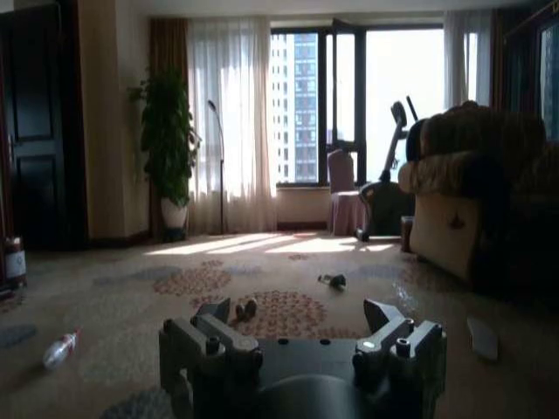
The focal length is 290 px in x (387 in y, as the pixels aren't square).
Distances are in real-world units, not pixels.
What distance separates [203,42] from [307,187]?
217.9cm

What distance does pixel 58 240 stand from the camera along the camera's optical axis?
10.522ft

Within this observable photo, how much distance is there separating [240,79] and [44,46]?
7.388 feet

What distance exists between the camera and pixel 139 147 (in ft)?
11.901

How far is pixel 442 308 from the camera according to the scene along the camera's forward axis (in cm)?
153.9

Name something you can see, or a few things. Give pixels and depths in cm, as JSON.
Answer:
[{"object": "white slipper", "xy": [482, 339], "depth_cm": 117.9}, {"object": "green wrapper", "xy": [332, 280], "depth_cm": 191.2}, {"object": "small orange-topped bottle", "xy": [61, 350], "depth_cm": 112.7}]

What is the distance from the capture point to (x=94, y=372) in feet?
3.497

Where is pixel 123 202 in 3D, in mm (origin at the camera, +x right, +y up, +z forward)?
(-1855, 95, 3272)

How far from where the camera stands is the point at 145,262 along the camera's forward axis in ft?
8.572

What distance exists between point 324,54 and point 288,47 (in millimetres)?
545

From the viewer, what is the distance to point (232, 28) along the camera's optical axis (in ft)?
13.415

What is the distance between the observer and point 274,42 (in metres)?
4.223

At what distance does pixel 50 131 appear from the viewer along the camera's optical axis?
3174 mm

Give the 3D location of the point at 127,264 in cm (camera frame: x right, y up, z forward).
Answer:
(-140.9, -35.1, 254.2)

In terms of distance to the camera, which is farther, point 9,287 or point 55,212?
point 55,212

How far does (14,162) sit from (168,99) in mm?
1784

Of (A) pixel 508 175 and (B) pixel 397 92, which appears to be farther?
(B) pixel 397 92
